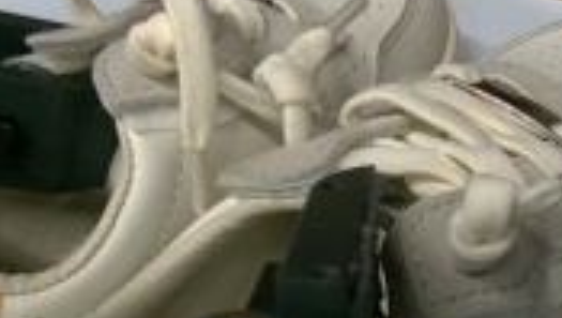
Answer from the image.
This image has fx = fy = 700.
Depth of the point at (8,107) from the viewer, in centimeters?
about 12.5cm

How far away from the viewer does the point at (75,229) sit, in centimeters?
about 15.3cm

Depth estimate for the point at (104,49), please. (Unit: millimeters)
about 133mm

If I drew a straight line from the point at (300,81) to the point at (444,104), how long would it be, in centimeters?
about 2.5cm

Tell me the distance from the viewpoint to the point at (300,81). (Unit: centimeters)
about 11.5cm

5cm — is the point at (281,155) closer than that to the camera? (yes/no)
no

